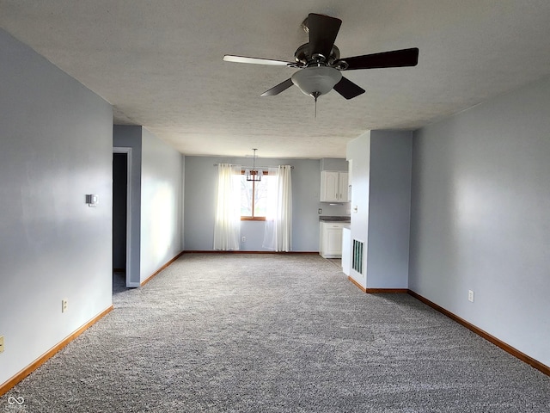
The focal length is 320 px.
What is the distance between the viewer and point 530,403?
2.06 meters

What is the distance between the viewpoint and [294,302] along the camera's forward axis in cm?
400

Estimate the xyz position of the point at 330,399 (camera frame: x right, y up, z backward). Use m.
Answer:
(0.36, -1.24, -2.04)

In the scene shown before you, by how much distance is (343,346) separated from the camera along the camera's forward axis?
9.19 feet

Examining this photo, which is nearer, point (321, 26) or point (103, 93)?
point (321, 26)

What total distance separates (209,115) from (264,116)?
66 centimetres

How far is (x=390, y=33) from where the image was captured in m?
1.93

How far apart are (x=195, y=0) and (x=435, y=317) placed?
372 cm

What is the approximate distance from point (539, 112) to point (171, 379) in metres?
3.49

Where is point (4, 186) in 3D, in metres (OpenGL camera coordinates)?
(-1.72, 0.13, -2.01)

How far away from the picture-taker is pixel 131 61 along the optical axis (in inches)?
93.2

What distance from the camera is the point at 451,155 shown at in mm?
3623

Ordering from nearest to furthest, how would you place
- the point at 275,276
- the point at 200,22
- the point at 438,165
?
the point at 200,22 → the point at 438,165 → the point at 275,276

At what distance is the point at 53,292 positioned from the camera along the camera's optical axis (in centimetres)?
254

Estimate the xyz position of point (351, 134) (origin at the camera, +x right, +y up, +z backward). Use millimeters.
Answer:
(1138, 1074, -4727)

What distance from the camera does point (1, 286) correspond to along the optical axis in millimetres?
1999

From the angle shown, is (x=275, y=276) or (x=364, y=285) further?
(x=275, y=276)

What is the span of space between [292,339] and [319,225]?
192 inches

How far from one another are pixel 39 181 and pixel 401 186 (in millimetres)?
4146

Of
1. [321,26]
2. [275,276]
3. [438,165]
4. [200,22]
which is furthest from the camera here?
[275,276]

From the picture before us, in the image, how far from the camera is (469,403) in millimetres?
2023

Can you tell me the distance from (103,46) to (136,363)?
2.32 metres

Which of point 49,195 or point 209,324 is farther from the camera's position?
point 209,324
